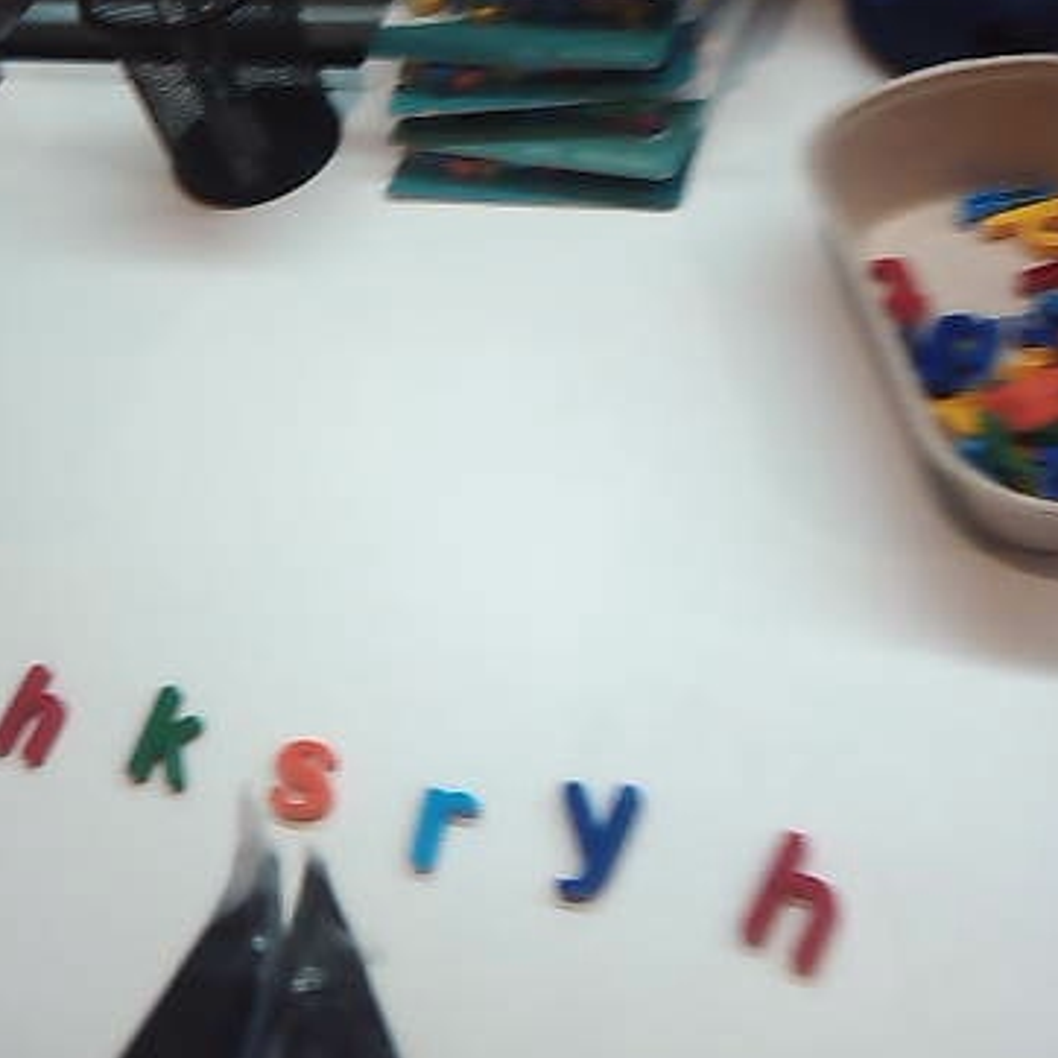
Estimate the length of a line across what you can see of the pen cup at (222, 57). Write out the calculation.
True span ~ 7.5 cm
Edges: (140, 94), (300, 22)
Span in pixels = sqrt((300 - 140)**2 + (94 - 22)**2) = 175 px
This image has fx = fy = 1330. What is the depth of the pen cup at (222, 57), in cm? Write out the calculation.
Distance from the camera = focal length * true span / span in pixels = 1330 * 7.5 / 175 = 57.0 cm
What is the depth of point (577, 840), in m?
0.373
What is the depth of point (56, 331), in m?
0.574
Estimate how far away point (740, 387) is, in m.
0.463
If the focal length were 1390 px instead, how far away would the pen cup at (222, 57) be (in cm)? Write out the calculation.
Distance from the camera = focal length * true span / span in pixels = 1390 * 7.5 / 175 = 59.6 cm
